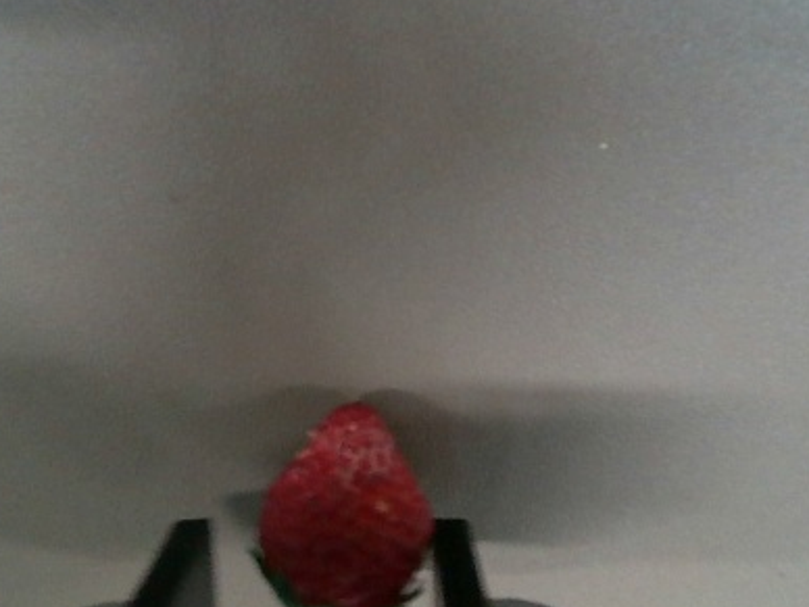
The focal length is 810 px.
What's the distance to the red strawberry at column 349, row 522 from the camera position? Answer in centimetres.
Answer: 14.0
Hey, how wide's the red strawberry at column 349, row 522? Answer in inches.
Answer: 1.2
